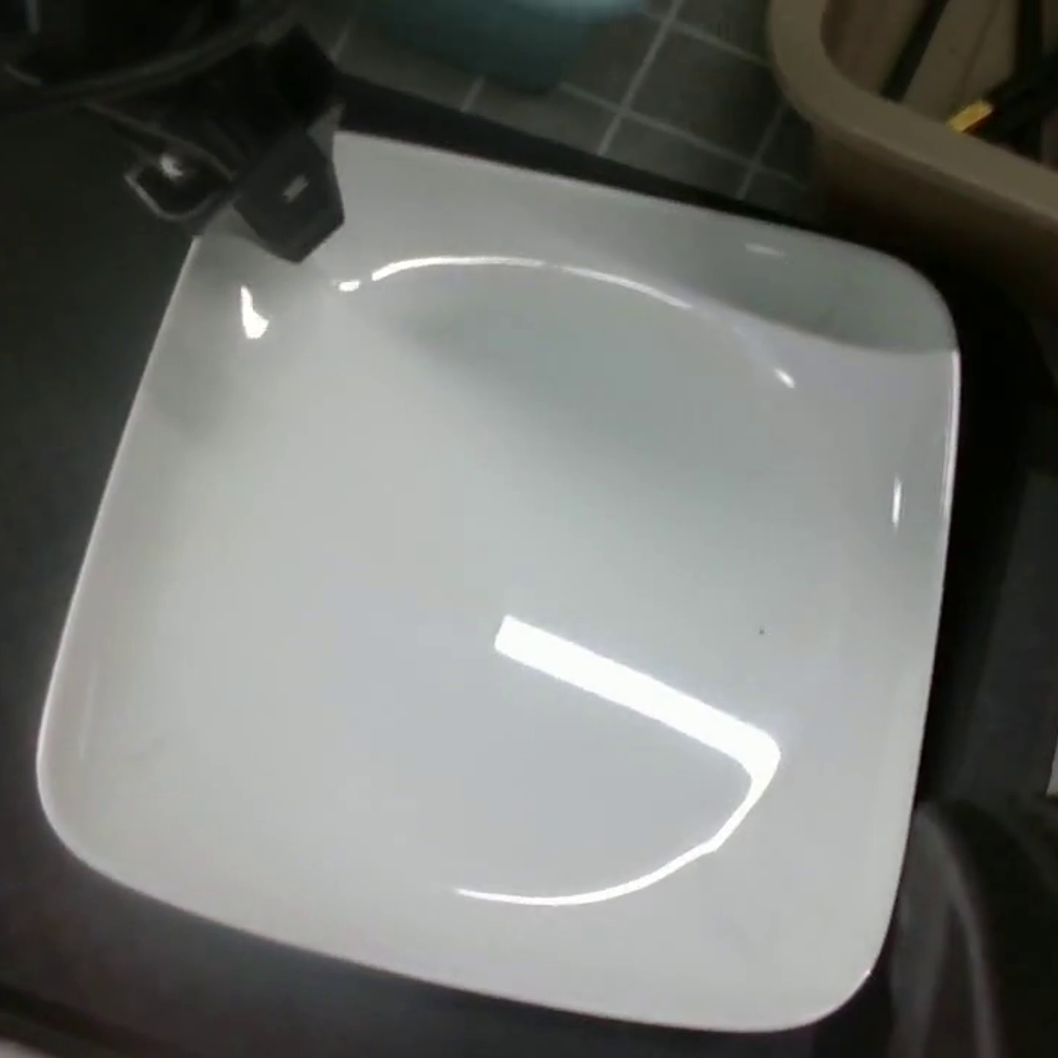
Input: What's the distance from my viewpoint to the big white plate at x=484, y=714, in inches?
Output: approximately 15.3 inches
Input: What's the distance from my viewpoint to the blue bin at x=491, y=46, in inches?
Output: approximately 16.9 inches
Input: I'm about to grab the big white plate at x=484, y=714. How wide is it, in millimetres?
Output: approximately 246 millimetres
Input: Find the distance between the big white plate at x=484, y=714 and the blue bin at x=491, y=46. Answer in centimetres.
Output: approximately 21.4 centimetres
